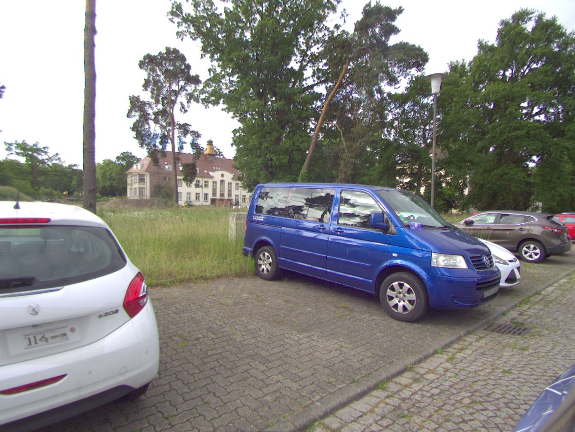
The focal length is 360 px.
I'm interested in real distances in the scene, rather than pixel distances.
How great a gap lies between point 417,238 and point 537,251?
9.04 meters

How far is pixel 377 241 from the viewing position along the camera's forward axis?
5.45 metres

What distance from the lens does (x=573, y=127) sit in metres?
43.2

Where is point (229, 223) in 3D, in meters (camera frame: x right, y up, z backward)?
(-1.40, -0.18, -8.55)

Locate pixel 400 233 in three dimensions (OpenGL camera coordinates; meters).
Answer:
(1.62, -0.24, -5.21)

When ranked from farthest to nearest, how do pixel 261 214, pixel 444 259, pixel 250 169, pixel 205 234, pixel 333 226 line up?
pixel 250 169, pixel 205 234, pixel 261 214, pixel 333 226, pixel 444 259

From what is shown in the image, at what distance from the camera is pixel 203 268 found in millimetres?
7182

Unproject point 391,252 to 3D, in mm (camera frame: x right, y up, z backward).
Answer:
(1508, -505, -5274)

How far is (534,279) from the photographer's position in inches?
340

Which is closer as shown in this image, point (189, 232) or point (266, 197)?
point (266, 197)

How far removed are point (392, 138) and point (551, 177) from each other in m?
19.0

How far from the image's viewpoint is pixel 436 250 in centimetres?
486

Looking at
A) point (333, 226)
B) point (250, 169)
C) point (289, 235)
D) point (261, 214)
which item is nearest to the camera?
point (333, 226)

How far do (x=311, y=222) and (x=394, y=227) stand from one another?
1610 millimetres

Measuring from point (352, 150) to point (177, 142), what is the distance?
26.6 meters

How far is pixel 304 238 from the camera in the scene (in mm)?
6479

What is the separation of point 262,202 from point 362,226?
2.22 meters

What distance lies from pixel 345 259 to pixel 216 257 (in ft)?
11.0

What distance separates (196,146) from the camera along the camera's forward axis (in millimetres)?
48657

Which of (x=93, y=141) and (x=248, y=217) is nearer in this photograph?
(x=248, y=217)

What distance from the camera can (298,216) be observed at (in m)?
6.70

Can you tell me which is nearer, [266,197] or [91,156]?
[266,197]

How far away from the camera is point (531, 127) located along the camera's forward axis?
42.8 m
